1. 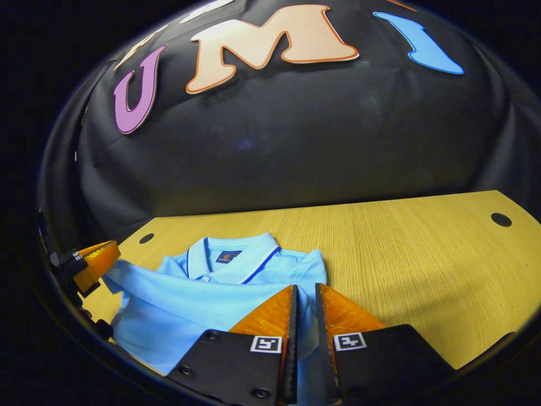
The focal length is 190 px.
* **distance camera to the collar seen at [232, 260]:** 10.3 inches
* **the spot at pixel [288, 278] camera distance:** 8.1 inches
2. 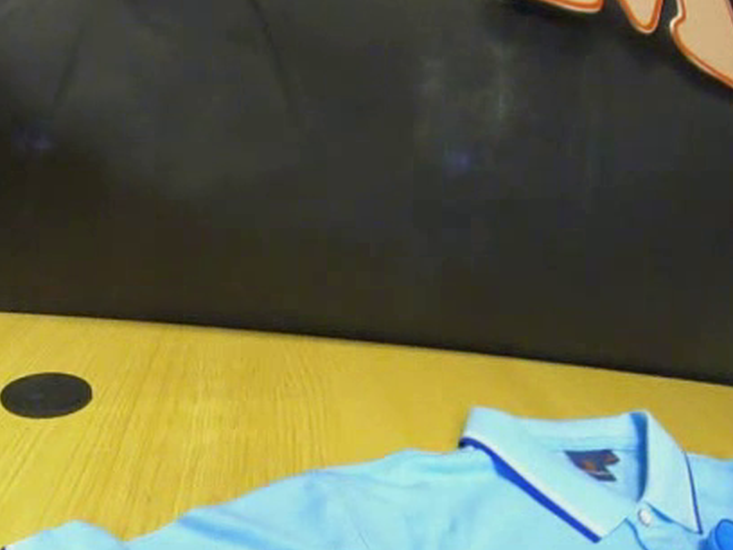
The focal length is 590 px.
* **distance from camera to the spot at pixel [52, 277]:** 14.8 inches
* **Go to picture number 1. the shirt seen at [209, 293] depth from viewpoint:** 6.8 inches
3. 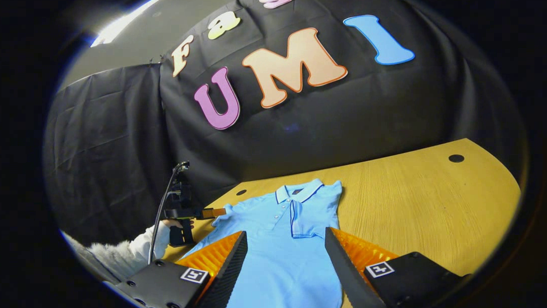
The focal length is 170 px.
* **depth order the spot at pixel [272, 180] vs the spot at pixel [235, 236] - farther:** The spot at pixel [272, 180]
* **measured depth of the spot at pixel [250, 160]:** 29.5 inches
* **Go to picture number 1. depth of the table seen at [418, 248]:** 7.0 inches
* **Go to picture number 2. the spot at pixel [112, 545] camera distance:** 6.4 inches
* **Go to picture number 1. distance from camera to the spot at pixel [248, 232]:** 13.2 inches
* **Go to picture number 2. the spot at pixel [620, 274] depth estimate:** 18.1 inches
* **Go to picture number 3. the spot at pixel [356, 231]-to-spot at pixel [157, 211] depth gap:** 18.4 inches
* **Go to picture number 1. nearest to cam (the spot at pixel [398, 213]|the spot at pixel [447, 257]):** The spot at pixel [447, 257]
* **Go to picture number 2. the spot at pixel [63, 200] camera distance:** 14.1 inches
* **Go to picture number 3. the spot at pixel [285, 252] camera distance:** 9.8 inches
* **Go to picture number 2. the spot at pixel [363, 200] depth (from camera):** 15.9 inches
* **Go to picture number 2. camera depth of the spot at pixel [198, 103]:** 14.2 inches
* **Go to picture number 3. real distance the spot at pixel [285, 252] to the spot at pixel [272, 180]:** 17.8 inches
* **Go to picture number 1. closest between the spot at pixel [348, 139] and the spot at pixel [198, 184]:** The spot at pixel [348, 139]
